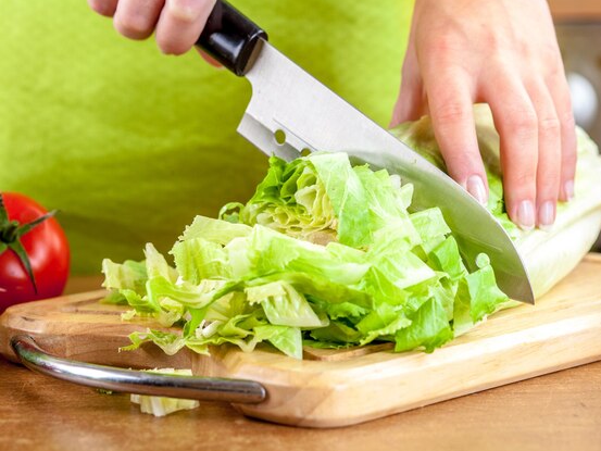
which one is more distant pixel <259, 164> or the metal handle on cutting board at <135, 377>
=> Pixel <259, 164> is farther.
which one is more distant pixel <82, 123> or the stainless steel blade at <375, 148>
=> Pixel <82, 123> is farther.
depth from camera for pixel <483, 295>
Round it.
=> Maybe 0.71 m.
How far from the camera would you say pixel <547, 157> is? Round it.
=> Somewhere near 0.81 m.
